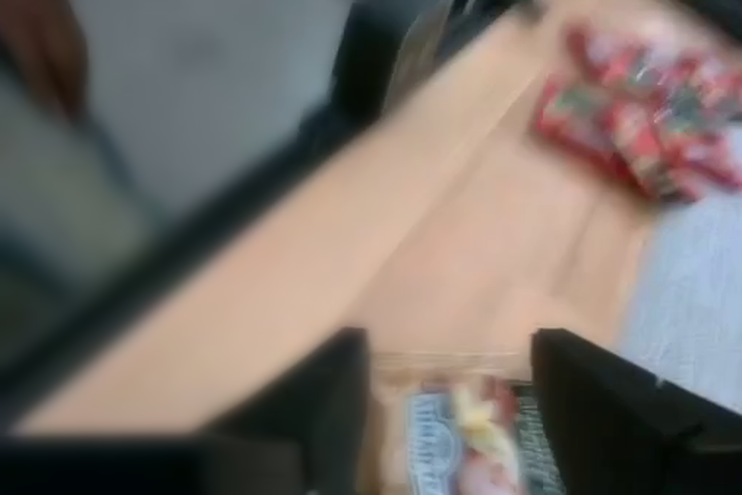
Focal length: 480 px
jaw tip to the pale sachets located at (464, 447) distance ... 2.0 in
